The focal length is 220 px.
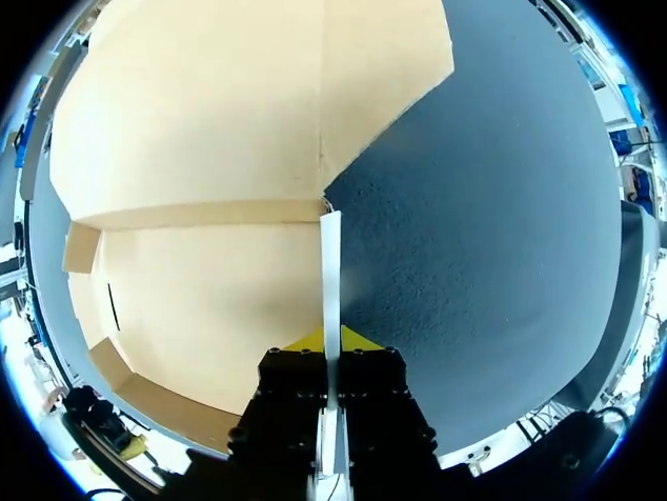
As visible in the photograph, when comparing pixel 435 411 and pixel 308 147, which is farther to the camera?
pixel 435 411

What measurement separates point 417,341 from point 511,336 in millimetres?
81

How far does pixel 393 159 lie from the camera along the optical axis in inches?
3.95

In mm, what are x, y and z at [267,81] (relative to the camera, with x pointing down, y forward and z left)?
(-87, 86, 34)

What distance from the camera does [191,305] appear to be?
108mm

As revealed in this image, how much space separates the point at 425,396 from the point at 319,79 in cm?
19.9

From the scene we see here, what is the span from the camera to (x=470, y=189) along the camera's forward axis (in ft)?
0.330

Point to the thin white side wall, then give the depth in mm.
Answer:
(328, 273), 68 mm

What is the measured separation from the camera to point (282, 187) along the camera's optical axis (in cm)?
9.7

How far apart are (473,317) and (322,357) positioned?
9.4 cm

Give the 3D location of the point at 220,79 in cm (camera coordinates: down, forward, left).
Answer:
(-9.7, 8.5, 6.4)

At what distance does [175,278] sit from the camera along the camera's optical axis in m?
0.106

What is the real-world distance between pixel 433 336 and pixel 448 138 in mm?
111

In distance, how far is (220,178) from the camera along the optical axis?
0.311ft

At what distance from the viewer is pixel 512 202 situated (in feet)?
0.329

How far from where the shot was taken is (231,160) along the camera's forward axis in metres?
0.093

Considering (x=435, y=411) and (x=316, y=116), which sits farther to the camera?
(x=435, y=411)
